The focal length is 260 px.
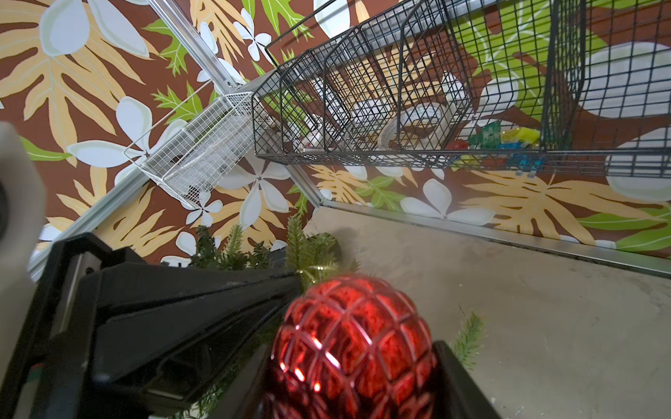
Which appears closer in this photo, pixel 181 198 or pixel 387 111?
pixel 387 111

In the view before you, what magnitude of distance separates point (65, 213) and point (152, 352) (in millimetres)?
657

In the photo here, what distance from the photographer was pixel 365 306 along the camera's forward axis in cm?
7.6

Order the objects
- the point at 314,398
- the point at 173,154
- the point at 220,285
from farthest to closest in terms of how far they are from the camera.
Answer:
1. the point at 173,154
2. the point at 220,285
3. the point at 314,398

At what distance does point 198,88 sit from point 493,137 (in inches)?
27.36

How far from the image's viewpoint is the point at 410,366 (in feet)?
0.23

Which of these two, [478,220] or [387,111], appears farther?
[478,220]

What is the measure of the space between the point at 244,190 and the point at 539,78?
0.71 m

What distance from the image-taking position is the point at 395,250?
1.962 feet

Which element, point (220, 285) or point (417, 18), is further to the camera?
point (417, 18)

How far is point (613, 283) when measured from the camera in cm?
34.8

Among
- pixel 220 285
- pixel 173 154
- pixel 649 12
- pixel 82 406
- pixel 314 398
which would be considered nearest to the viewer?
pixel 314 398

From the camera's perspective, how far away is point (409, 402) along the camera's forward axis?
6.7 centimetres

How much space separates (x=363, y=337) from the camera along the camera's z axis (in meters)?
0.07

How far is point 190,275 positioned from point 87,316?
3.5 cm

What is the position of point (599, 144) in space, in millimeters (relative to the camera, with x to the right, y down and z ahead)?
(316, -72, 299)

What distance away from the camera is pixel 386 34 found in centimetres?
32.0

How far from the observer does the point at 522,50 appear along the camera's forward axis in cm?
27.6

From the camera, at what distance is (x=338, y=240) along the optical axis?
733mm

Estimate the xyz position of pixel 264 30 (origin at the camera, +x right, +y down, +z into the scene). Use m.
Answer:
(-0.131, -0.310, 0.497)

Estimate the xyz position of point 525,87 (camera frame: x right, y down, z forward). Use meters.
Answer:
(0.226, -0.135, 0.301)

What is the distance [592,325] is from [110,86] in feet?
3.06

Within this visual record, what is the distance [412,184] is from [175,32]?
0.64 meters
